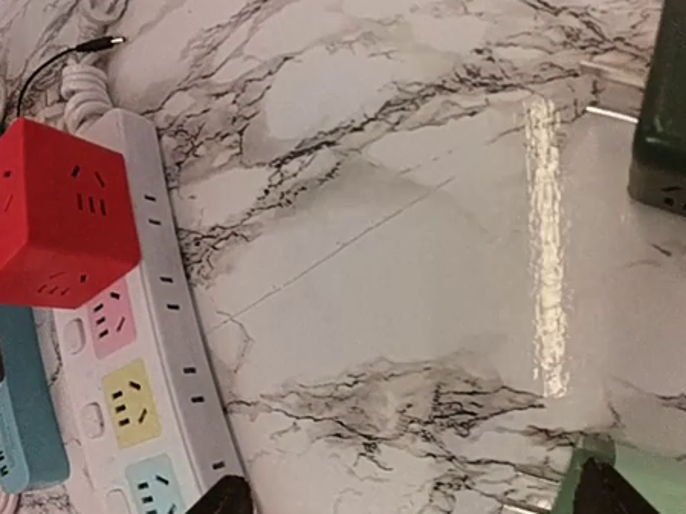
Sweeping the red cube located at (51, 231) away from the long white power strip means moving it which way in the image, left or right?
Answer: left
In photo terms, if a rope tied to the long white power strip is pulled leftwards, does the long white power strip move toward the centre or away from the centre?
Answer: away from the centre
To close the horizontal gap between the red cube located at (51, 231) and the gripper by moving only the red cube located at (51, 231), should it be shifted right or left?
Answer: right
